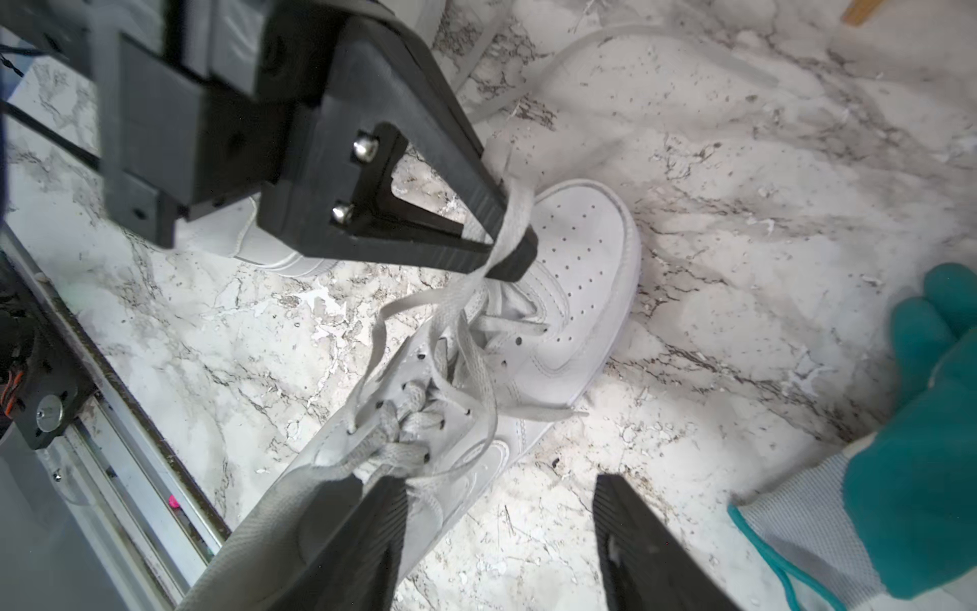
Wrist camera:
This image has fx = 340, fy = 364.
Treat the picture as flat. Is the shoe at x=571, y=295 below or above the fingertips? The shoe at x=571, y=295 appears above the fingertips in the picture.
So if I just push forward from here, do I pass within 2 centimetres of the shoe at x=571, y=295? no
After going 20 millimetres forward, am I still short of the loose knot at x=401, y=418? yes
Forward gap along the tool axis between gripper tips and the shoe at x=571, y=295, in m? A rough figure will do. Approximately 0.10 metres.
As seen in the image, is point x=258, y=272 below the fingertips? No.
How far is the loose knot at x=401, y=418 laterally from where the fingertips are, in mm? Probably 37 millimetres left.
